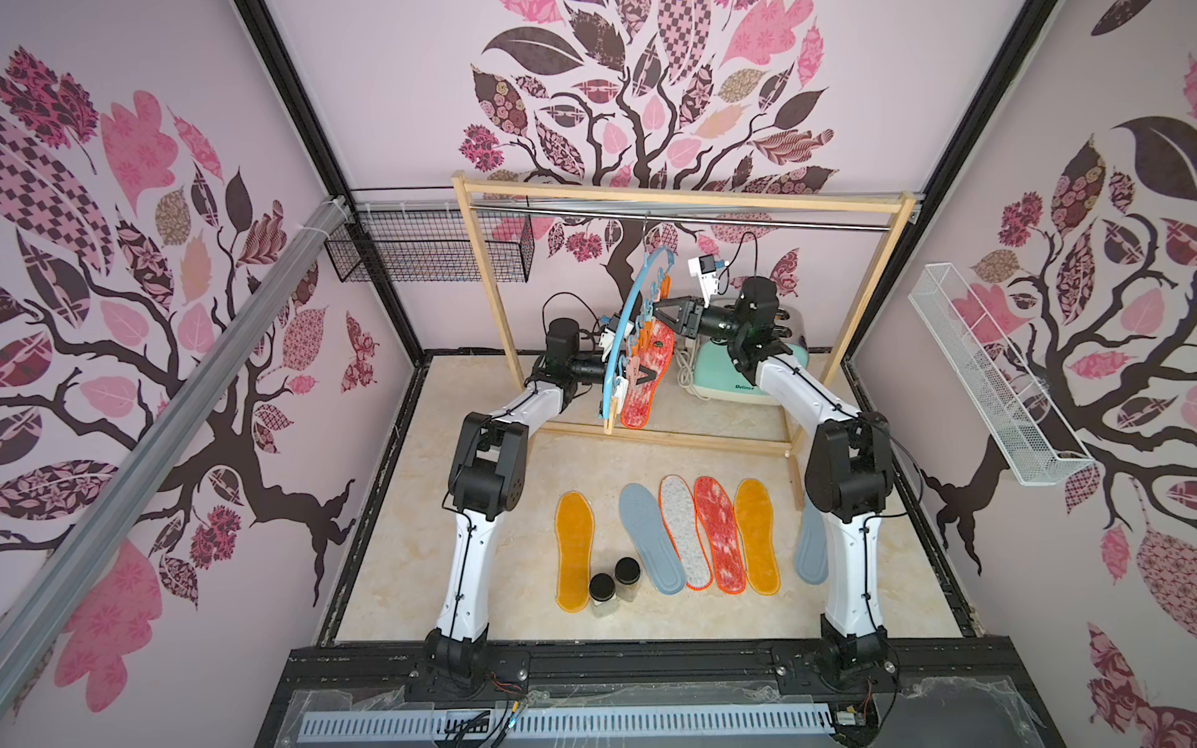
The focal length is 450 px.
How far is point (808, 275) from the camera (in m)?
1.11
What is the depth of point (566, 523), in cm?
92.4
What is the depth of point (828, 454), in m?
0.57
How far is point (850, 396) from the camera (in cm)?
115.3
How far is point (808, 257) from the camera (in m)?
1.07
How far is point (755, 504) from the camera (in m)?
0.95
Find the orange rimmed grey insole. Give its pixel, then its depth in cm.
(676, 497), 95.6 cm
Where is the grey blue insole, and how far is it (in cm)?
(638, 504), 95.4 cm
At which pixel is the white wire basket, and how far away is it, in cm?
(1005, 406), 78.2 cm
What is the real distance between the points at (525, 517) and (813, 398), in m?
0.60
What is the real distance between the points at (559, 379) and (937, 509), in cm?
83.1
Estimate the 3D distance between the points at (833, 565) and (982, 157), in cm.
80.5
